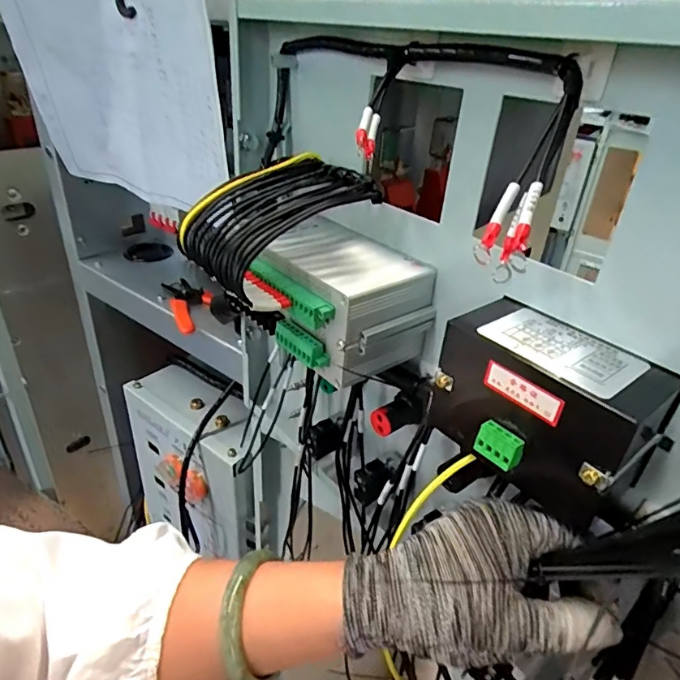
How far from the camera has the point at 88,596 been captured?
285 millimetres

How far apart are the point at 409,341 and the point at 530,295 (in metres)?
0.088

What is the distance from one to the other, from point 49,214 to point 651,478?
129.7 cm

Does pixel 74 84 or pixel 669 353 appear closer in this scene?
pixel 669 353

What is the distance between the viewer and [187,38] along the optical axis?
17.99 inches

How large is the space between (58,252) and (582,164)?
129.3 cm

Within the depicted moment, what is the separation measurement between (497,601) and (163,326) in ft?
2.141

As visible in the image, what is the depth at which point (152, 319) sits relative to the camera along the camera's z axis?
759 millimetres

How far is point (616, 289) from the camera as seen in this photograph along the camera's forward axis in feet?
0.802

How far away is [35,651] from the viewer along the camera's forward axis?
10.06 inches

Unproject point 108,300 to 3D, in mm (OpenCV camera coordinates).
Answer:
(-361, -61, 777)

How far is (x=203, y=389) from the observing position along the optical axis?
79.1 cm

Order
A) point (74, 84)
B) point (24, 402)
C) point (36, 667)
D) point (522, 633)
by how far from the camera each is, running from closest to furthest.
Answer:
point (522, 633), point (36, 667), point (74, 84), point (24, 402)

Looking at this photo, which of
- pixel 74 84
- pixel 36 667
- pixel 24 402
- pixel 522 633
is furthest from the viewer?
pixel 24 402

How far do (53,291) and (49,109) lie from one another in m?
0.773

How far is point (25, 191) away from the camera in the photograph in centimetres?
109.8

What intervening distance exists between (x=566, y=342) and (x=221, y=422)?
22.96 inches

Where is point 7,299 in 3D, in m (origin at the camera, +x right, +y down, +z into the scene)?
(-0.903, -0.111, 1.356)

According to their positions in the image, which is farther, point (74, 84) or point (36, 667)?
point (74, 84)

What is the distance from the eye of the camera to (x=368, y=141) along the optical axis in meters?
0.256

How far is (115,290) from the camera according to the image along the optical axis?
74.5 cm

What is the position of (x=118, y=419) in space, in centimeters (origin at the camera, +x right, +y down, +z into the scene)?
(-40.0, 14.5, 90.3)

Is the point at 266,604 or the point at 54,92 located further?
the point at 54,92
